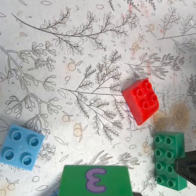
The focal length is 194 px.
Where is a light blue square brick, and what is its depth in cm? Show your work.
Pixel: (20, 148)
Edge pixels: (4, 141), (38, 154)
Span in the image = √((38 − 4)² + (154 − 141)²) = 36 px
Physical span ≈ 3.2 cm
Distance = focal length × physical span / span in the image = 194 × 3.2 / 36 = 17.2 cm
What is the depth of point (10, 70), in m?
0.193
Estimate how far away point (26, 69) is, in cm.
19.9
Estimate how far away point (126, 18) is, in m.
0.259
